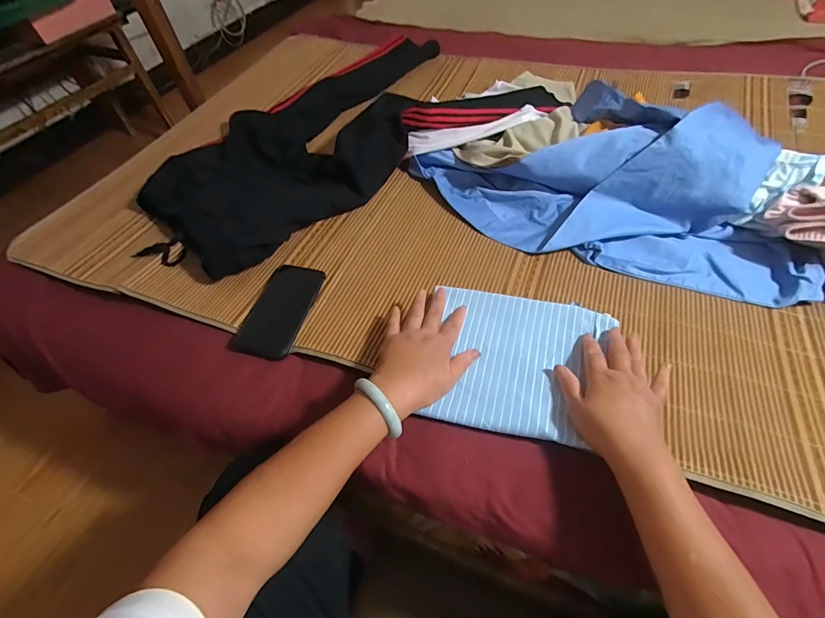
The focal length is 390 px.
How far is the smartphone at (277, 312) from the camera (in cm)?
58.1
